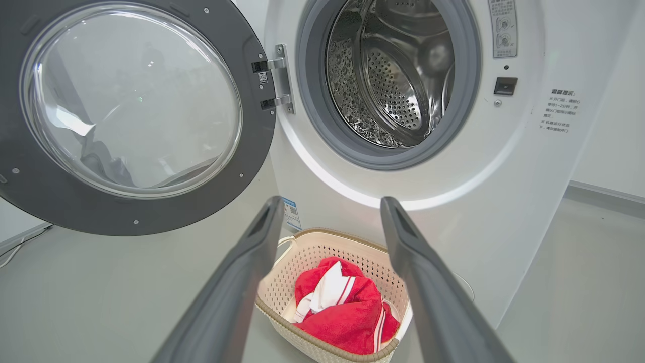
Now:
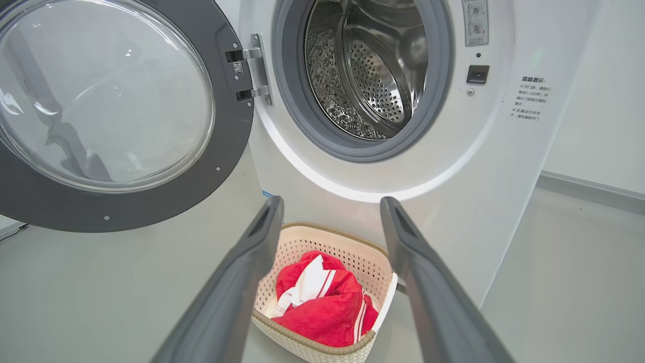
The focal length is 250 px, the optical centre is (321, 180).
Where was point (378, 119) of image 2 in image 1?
[394, 126]
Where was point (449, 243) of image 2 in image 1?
[471, 253]
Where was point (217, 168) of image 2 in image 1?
[241, 174]
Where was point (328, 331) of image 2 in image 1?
[349, 338]
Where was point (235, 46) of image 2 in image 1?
[260, 57]
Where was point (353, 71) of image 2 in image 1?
[370, 78]
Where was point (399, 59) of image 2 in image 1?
[417, 67]
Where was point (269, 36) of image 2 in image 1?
[294, 47]
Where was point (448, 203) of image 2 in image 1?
[472, 213]
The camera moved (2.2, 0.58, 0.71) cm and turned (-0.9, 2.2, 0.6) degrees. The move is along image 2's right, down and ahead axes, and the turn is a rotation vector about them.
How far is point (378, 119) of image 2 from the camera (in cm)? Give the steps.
Same point in image 1: (394, 126)
Lens distortion: small
With the camera's turn undone = (394, 126) rotated by (0.9, -2.2, -0.6) degrees = (383, 122)
Disparity in x = 383 - 378 = 5 px, too small to triangulate
Estimated depth: about 76.9 cm
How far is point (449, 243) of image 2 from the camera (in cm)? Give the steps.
Same point in image 1: (471, 253)
Lens distortion: small
With the camera's turn undone = (471, 253) rotated by (0.9, -2.2, -0.6) degrees = (458, 246)
Disparity in x = 458 - 449 = 9 px, too small to triangulate
Estimated depth: about 40.5 cm
